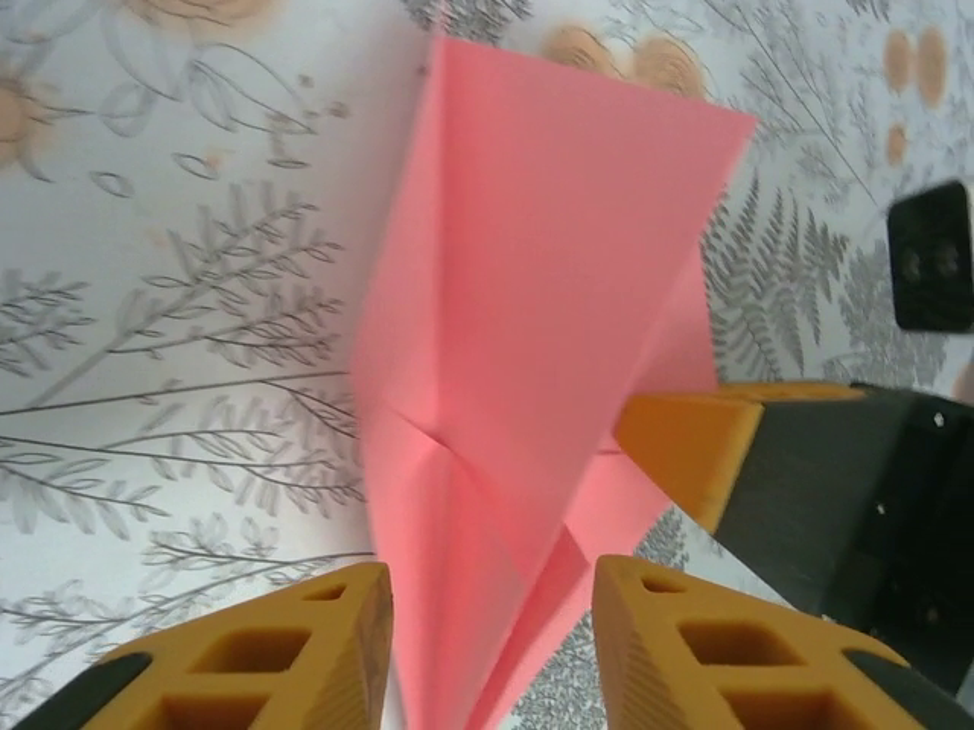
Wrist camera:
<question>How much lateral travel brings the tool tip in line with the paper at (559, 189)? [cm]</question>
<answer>Right 1.4 centimetres</answer>
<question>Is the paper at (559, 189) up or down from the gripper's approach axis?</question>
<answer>Up</answer>
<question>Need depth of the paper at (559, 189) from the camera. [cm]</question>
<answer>Around 12.9 centimetres</answer>
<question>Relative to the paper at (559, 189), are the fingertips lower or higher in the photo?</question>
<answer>Lower</answer>
